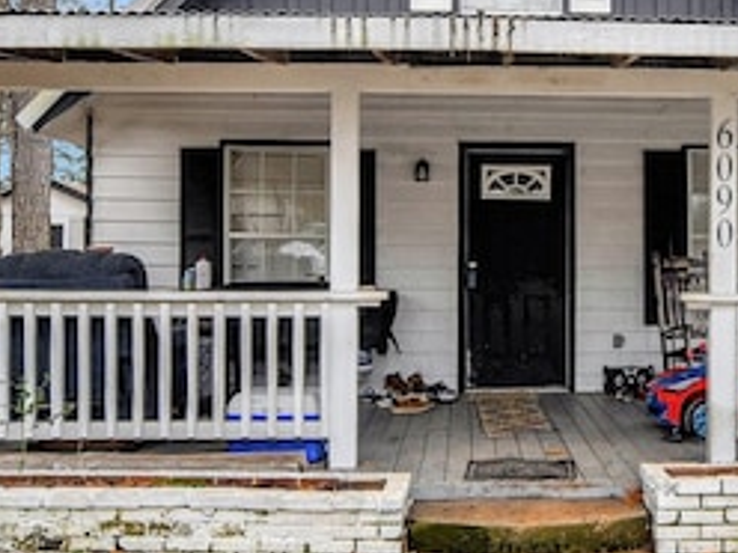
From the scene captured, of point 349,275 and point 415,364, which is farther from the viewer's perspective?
point 415,364

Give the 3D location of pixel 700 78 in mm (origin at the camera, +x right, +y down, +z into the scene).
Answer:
(1773, -1060, 4873)

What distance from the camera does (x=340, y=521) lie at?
4.68m

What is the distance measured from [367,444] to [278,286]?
207 centimetres

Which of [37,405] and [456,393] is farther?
[456,393]

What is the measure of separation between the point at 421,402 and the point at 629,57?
3557 mm

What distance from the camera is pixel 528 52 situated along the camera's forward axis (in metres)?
4.51

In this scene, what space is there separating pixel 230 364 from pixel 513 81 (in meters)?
2.77

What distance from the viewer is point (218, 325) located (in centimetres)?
533

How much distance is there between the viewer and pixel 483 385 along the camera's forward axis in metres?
7.85

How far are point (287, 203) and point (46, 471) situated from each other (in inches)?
125

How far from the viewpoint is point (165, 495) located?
487cm

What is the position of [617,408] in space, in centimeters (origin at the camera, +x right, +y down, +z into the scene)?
(188, 100, 704)

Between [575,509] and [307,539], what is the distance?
1.30 metres

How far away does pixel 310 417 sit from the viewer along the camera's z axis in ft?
18.1

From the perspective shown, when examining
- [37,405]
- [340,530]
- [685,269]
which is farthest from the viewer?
[685,269]

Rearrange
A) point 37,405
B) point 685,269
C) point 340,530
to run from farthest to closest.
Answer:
1. point 685,269
2. point 37,405
3. point 340,530

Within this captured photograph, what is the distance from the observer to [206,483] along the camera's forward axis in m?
5.03

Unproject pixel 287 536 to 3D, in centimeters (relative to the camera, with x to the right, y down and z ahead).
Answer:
(-36, 123, 474)

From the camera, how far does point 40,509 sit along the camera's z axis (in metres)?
4.98

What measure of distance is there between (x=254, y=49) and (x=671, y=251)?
420 centimetres

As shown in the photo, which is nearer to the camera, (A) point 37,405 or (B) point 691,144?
(A) point 37,405

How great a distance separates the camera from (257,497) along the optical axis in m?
4.77
